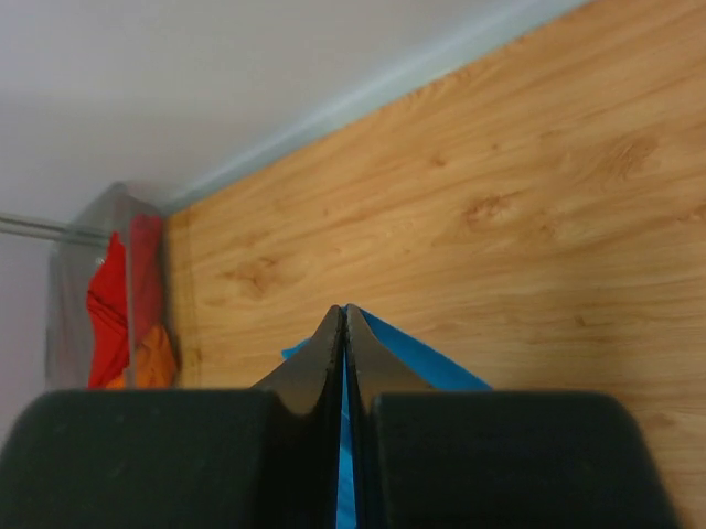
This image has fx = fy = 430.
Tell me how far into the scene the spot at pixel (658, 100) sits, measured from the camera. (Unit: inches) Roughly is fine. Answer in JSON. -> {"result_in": 12}
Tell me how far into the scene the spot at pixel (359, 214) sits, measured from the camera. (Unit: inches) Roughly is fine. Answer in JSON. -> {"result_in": 19}
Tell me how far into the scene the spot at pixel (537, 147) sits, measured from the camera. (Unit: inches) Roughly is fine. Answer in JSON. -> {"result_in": 14}
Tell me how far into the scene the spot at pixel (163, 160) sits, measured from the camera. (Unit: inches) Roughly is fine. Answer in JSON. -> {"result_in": 24}
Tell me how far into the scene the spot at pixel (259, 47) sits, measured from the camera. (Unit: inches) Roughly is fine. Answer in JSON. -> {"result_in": 16}
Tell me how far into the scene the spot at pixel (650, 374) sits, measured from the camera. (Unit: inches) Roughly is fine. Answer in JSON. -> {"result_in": 12}
